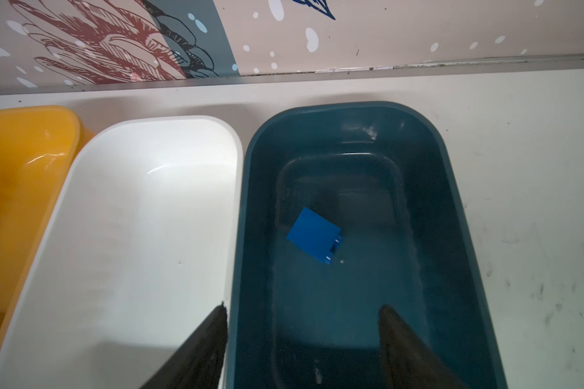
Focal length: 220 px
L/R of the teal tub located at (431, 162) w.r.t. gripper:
right
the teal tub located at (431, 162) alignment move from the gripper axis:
right: 109 millimetres and up: 25 millimetres
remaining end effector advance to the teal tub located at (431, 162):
111 millimetres
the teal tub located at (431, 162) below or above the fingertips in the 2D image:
above
